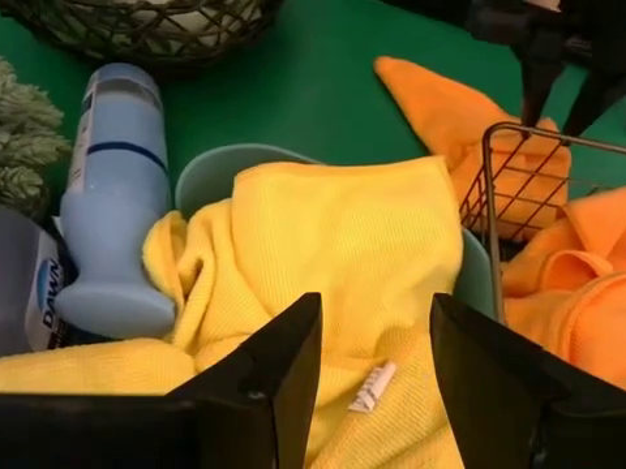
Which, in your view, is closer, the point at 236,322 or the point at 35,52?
the point at 236,322

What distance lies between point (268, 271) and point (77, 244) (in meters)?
0.104

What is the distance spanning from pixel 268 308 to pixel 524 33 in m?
0.255

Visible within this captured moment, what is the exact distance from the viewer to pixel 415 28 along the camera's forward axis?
20.51 inches

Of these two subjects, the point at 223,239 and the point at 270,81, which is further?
the point at 270,81

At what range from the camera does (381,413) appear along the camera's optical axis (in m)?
0.165

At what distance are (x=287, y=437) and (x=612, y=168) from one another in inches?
20.64

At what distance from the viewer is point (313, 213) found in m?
0.214

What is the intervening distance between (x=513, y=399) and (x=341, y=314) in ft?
0.447

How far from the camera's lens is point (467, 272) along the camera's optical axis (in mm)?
245

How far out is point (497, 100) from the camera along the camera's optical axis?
0.481 metres

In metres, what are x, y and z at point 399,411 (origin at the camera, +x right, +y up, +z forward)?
(0.034, -0.070, 0.165)

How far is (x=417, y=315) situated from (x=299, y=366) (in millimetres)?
143

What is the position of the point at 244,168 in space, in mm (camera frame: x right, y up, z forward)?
(-41, 40, 257)

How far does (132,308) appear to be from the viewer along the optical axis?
0.638ft

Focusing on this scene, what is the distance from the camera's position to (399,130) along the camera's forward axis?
432mm

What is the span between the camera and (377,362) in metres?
0.185

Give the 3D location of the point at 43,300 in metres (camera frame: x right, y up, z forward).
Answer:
(-0.122, -0.030, 0.192)

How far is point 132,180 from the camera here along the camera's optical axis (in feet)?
0.793

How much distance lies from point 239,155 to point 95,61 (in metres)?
0.215

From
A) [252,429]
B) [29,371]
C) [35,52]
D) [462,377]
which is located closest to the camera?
[252,429]

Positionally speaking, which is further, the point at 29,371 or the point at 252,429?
the point at 29,371

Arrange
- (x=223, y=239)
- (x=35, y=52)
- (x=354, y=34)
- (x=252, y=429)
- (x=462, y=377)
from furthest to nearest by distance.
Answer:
(x=354, y=34)
(x=35, y=52)
(x=223, y=239)
(x=462, y=377)
(x=252, y=429)
